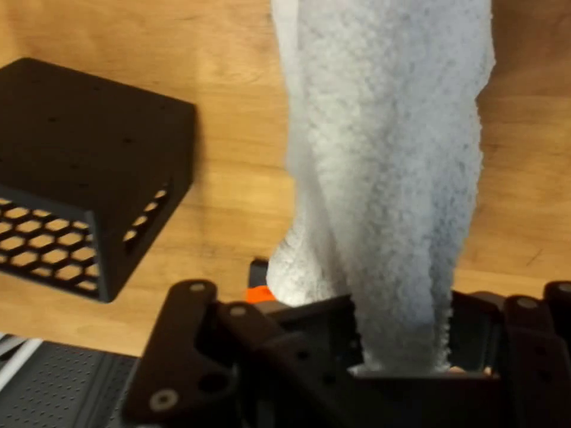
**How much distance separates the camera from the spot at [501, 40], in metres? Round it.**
approx. 0.25 metres

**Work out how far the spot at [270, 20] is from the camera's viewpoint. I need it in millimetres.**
approx. 275 millimetres

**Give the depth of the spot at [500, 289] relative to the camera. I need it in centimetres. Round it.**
approx. 36 centimetres

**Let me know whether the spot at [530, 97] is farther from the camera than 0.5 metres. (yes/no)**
no

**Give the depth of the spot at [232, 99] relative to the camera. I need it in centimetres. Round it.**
approx. 32 centimetres

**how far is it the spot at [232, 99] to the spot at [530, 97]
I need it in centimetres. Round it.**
approx. 19 centimetres

